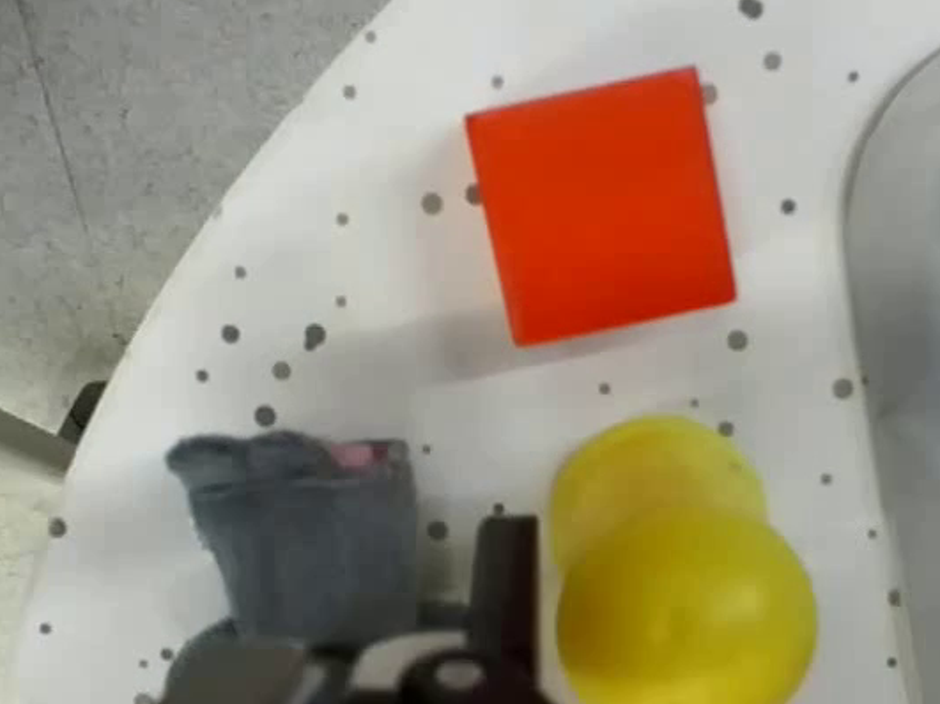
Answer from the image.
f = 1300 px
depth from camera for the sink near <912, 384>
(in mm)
189 mm.
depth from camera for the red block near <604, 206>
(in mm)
158 mm.
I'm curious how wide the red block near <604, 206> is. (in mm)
28 mm.
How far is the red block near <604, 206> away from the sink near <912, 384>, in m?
0.059 m.
